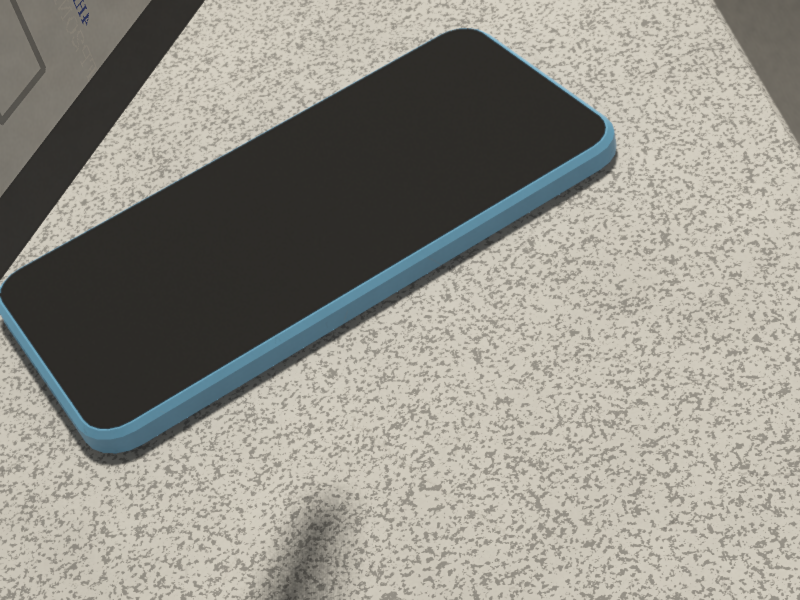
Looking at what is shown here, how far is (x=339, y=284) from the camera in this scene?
1.295ft

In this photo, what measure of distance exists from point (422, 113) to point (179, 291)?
0.084 m

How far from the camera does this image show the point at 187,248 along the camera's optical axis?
1.367ft

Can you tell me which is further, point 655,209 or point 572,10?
point 572,10

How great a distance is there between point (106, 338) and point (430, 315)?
8.1 centimetres

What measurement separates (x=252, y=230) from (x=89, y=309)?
0.046 metres

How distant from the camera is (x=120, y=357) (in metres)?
0.393

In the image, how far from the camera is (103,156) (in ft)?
1.534

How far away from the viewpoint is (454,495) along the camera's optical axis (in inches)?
13.81

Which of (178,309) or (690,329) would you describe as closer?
(690,329)

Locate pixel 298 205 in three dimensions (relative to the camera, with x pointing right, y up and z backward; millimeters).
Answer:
(-26, 25, -420)

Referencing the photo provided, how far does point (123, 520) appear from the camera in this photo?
36.6cm

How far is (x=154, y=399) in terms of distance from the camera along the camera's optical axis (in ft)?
1.246

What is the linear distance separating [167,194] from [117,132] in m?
0.050

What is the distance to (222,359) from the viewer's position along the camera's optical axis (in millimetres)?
385

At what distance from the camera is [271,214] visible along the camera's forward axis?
0.419 meters

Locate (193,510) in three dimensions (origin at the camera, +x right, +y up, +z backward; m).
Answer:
(-0.047, -0.048, -0.364)

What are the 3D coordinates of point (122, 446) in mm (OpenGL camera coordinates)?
(-65, -34, -378)

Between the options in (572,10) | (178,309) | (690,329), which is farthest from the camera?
(572,10)

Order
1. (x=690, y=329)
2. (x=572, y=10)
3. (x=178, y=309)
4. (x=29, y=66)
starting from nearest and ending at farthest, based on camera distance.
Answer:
1. (x=29, y=66)
2. (x=690, y=329)
3. (x=178, y=309)
4. (x=572, y=10)

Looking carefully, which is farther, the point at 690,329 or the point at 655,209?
the point at 655,209

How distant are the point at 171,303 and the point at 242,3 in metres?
0.144

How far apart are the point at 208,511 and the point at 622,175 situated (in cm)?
13.8
